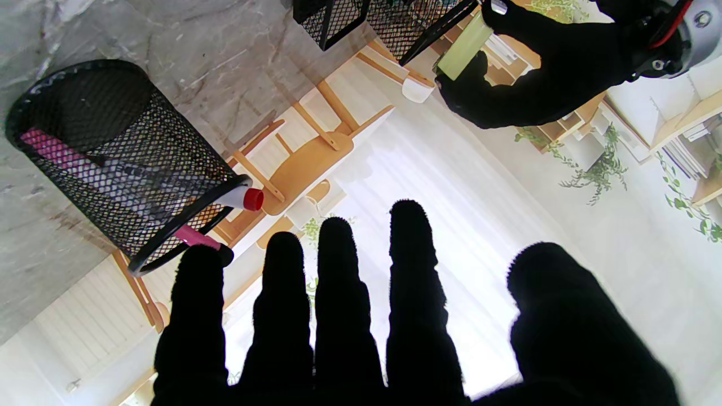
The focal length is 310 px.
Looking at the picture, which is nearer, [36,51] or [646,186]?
[36,51]

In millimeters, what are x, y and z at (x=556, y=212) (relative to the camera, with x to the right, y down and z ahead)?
(329, 12, 496)

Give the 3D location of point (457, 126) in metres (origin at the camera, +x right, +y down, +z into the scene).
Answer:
(0.171, -0.130, 0.507)

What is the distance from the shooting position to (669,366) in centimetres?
50.8

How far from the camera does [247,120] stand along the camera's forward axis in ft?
1.340

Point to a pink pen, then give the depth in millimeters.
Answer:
(51, 149), 161 millimeters

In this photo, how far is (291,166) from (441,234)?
0.836ft

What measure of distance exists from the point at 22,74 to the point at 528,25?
1.038ft

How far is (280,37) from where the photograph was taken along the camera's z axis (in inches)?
11.34

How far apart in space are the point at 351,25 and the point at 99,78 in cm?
18.3

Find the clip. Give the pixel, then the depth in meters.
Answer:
[465, 48], 0.248 meters

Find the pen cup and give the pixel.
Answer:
(114, 163)

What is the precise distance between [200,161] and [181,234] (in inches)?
2.36

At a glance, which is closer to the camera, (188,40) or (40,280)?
(188,40)

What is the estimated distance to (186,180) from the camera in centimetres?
17.9

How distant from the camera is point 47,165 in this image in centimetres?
16.3

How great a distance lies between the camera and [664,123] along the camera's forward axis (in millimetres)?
604

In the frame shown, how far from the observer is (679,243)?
55.0 cm

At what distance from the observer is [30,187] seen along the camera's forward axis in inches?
8.02

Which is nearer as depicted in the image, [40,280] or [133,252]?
[133,252]

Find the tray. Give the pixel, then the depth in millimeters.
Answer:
[389,17], 248 millimeters
